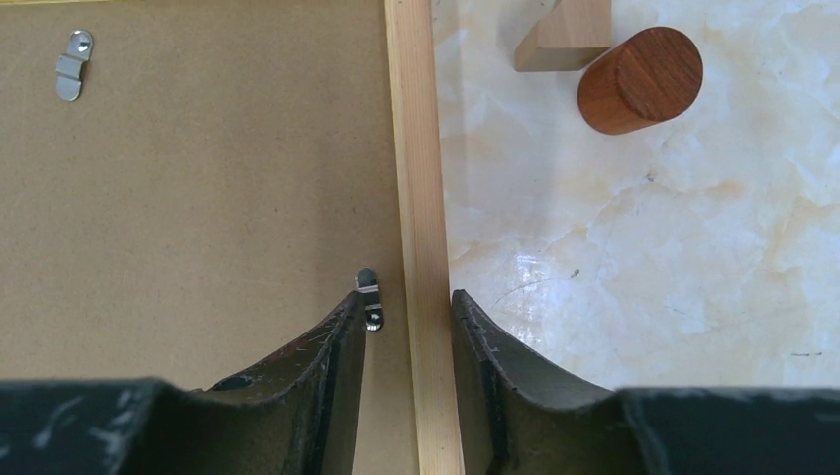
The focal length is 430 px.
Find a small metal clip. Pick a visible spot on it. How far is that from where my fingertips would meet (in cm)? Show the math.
Where the fingertips would meet: pixel (408, 299), depth ~ 14.9 cm
Small metal clip: pixel (79, 47), depth ~ 14.9 cm
Forward = object depth - fingertip depth = 14.9 - 14.9 = 0.0 cm
Right of the fingertips ~ -11.6 cm
Down from the fingertips ~ -8.8 cm
Distance = sqrt(forward**2 + right**2 + down**2) = sqrt(0.0**2 + (-11.6)**2 + (-8.8)**2) = 14.6 cm
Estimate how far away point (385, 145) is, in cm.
15.5
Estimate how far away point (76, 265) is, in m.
0.15
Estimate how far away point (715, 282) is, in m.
0.17
